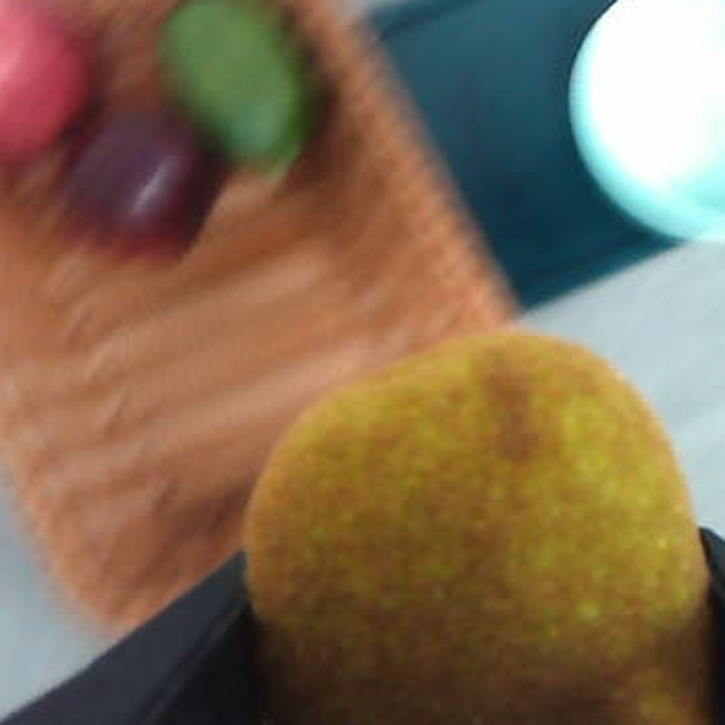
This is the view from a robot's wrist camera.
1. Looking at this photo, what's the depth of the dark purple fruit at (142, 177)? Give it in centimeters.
I'd say 36.2 cm.
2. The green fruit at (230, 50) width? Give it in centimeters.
The green fruit at (230, 50): about 7.2 cm.
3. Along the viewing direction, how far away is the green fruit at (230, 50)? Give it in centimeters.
Estimated at 37.7 cm.
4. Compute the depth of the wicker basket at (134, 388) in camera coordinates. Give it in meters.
It's 0.408 m away.
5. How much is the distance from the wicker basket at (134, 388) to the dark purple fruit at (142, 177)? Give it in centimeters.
I'd say 9.8 cm.
